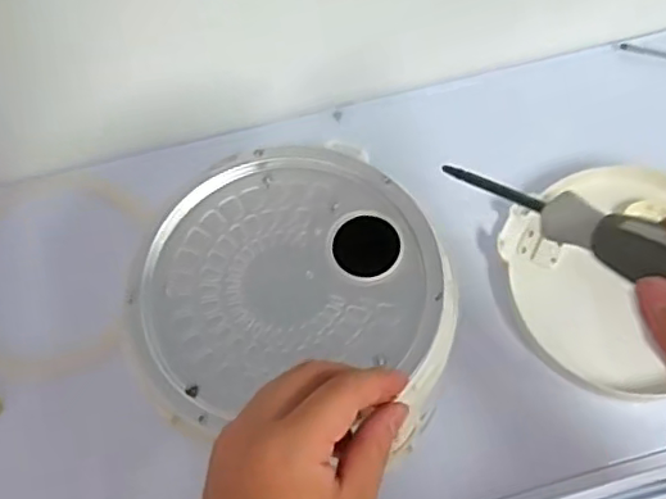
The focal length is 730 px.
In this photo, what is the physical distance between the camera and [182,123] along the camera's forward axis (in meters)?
0.769

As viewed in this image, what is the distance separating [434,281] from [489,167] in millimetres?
389

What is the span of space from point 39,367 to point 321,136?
33.2cm

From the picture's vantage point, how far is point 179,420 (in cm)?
41.3

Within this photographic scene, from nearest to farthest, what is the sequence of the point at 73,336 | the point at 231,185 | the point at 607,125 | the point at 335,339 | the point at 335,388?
1. the point at 335,388
2. the point at 335,339
3. the point at 231,185
4. the point at 73,336
5. the point at 607,125

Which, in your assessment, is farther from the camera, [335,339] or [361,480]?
[335,339]

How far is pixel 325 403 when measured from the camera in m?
0.325

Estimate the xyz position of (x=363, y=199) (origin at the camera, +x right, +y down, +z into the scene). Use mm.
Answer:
(19, -32, 458)

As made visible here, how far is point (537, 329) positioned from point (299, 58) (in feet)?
1.321

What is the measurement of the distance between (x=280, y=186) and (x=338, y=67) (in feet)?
1.248

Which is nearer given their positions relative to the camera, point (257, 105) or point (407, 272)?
point (407, 272)

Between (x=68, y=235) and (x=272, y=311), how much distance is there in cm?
30.5

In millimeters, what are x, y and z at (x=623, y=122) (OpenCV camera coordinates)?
(300, -131, 736)

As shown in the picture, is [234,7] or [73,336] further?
[234,7]

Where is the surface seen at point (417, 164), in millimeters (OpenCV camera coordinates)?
(93, -93, 798)

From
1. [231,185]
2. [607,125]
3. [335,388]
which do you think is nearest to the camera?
[335,388]

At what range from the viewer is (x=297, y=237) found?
455 millimetres

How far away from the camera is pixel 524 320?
1.962ft

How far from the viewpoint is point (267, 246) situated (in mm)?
455

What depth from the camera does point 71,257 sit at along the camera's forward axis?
0.660m

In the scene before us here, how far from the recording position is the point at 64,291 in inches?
25.71

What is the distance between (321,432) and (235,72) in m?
0.553

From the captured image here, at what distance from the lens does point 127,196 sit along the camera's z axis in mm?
687
